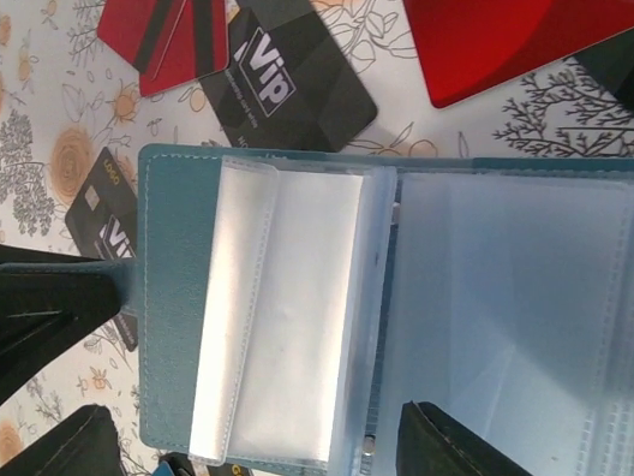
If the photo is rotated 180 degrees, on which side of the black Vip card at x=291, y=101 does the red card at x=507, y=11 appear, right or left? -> Left
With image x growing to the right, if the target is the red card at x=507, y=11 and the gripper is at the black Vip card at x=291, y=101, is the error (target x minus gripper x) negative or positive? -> Positive
